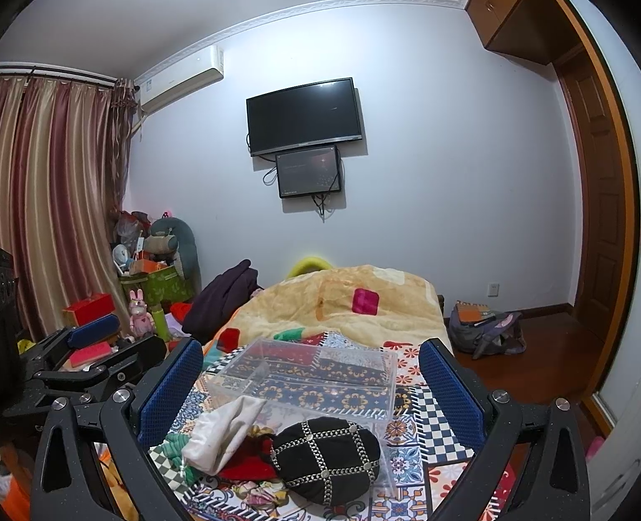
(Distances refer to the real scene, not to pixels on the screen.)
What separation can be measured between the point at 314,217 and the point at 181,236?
100.4cm

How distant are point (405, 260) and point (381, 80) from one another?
1204 mm

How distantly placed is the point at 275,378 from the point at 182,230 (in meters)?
1.68

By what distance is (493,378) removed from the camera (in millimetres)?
1013

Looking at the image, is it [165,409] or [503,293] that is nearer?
[165,409]

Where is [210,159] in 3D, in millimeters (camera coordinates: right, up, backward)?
(-798, 755, -1681)

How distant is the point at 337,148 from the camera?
1466mm

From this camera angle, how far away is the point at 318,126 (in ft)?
4.70

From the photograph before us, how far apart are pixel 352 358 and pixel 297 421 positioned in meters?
0.16

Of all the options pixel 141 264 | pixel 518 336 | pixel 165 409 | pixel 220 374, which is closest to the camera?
pixel 165 409

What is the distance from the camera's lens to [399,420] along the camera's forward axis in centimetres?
32.3

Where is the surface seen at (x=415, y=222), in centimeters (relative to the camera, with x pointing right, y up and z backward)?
(59.9, 23.9, -153.4)

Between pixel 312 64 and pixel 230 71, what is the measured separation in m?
0.65

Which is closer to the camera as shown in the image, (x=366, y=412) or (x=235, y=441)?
(x=235, y=441)

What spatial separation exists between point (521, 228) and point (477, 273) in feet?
1.56

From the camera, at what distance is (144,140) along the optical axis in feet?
5.75

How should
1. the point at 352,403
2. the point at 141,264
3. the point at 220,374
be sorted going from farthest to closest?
the point at 141,264 → the point at 352,403 → the point at 220,374

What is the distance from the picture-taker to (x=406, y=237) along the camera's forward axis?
1565 millimetres

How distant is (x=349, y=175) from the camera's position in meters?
1.54

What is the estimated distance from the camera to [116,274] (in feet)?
4.97

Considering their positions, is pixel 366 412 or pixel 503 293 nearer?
pixel 366 412

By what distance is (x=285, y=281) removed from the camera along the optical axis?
99.2 cm

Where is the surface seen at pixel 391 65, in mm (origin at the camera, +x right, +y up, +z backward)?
(490, 1301, -1314)
